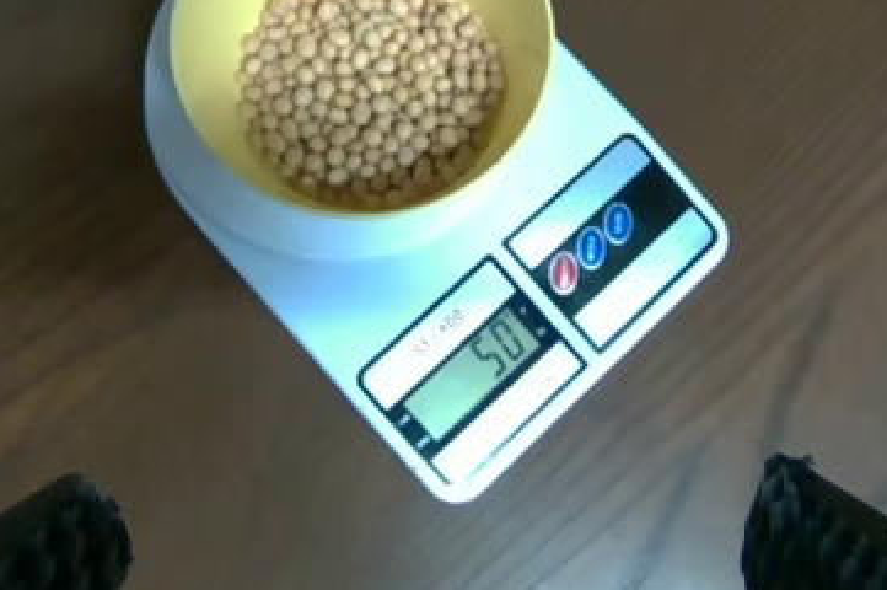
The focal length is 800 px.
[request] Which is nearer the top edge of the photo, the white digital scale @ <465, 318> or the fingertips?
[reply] the white digital scale @ <465, 318>
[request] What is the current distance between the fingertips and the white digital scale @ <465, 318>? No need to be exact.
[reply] 0.20 m
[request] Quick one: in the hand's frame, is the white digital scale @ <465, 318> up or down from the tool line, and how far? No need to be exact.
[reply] down by 0.08 m
